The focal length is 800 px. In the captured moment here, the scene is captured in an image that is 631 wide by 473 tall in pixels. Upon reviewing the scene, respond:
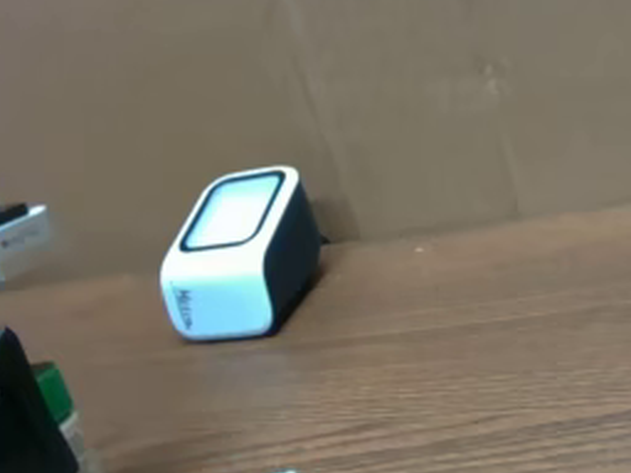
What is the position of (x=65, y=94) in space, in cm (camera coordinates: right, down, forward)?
(-21.8, -12.7, 77.7)

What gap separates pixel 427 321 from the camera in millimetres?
536

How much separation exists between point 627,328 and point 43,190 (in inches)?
23.63

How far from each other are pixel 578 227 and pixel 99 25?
0.437 metres

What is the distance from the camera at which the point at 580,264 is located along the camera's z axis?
53.3cm

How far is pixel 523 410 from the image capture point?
41.0 centimetres

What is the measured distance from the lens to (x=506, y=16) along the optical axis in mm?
576

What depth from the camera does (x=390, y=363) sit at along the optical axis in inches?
19.89

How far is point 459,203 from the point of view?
0.660 meters

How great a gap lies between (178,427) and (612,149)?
0.368m

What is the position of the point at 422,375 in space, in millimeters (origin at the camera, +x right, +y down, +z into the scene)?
(65, 84, 476)

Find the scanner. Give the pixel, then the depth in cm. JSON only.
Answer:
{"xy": [235, 254], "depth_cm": 59.2}

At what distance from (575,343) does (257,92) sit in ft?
1.191

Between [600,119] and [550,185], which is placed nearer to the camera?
[600,119]

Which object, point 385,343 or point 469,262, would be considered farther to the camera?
point 469,262

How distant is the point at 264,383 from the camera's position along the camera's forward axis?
53.9 cm

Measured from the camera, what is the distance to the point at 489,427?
0.408m

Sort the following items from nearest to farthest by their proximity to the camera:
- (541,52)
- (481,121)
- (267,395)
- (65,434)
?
1. (65,434)
2. (267,395)
3. (541,52)
4. (481,121)
